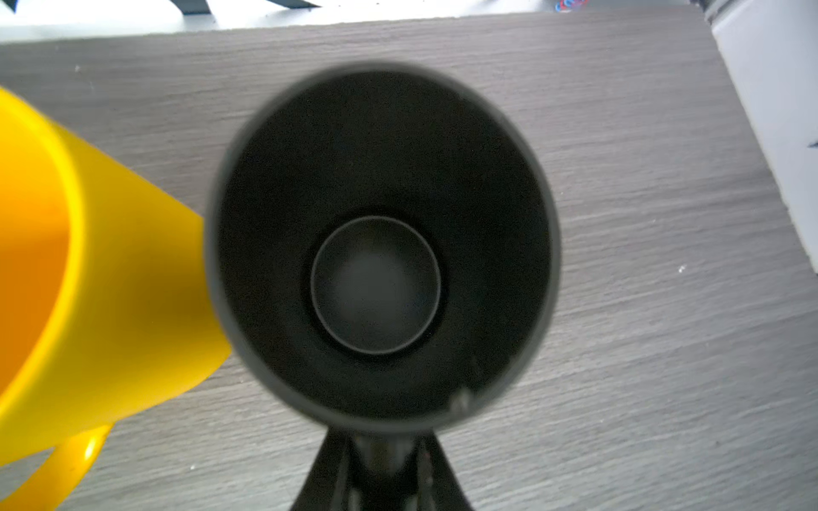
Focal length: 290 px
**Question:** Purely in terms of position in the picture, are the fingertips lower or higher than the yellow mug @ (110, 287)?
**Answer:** lower

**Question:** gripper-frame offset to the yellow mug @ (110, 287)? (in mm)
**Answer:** left: 59 millimetres, then up: 54 millimetres, then back: 8 millimetres

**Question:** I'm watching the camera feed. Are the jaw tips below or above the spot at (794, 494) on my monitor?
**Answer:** above

